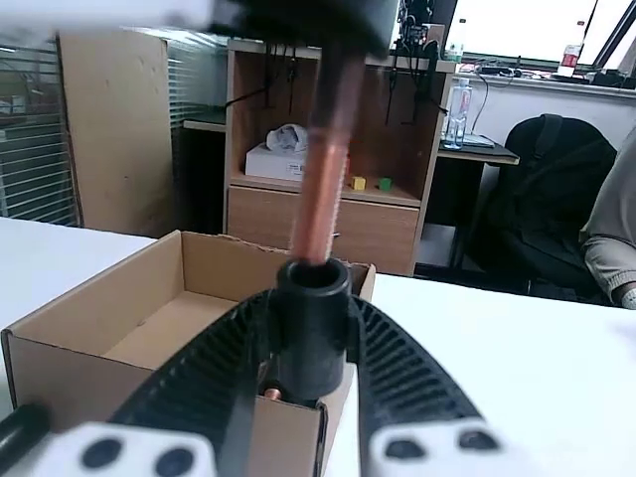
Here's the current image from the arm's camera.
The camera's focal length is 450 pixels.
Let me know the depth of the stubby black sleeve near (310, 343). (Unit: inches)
4.7 in.
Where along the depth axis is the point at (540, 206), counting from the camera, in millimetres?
1313 mm.
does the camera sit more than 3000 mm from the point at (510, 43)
No.
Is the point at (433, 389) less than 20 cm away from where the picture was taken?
Yes.
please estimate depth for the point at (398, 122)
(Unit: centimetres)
108.5 cm.
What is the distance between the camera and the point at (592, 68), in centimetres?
143.9 cm.
